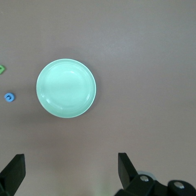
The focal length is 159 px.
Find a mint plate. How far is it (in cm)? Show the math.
Pixel: (66, 88)
Opposite edges: (36, 88), (96, 88)
Apparent span = 96 - 36 = 60 px
Actual span: about 19.9 cm
Depth = focal length * actual span / apparent span = 159 * 19.9 / 60 = 52.7 cm
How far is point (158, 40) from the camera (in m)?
0.508
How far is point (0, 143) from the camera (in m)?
0.600
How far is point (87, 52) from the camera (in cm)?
52.1
